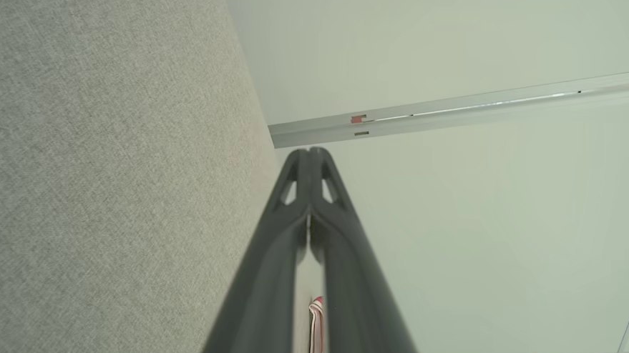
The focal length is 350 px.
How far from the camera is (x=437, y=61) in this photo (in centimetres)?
72.1

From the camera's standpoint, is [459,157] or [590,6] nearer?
[590,6]

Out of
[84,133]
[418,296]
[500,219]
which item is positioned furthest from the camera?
[418,296]

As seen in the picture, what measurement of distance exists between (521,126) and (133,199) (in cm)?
81.2

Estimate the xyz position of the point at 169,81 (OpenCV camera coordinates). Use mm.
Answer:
(-110, -72, 253)

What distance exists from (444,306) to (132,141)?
1146 mm

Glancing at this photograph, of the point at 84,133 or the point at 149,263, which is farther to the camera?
the point at 149,263

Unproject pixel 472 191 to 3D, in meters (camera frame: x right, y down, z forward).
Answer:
(0.390, 0.034, 0.887)

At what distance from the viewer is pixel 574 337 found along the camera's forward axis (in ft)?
3.82

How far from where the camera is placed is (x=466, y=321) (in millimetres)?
1164

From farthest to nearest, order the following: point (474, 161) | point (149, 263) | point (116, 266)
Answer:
point (474, 161) > point (149, 263) > point (116, 266)

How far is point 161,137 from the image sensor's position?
241 mm

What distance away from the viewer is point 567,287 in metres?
1.04

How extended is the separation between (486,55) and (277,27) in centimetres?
43.3

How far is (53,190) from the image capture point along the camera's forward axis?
0.530 feet

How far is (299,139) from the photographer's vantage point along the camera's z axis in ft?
2.82

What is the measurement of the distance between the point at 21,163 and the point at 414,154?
0.80 meters

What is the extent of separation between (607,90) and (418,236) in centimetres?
54.4

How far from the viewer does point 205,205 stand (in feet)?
0.96

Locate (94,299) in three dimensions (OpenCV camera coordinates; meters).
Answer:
(-0.118, 0.066, 0.185)

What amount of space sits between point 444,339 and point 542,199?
2.024 ft

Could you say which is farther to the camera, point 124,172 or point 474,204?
point 474,204

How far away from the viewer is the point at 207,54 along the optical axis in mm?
319
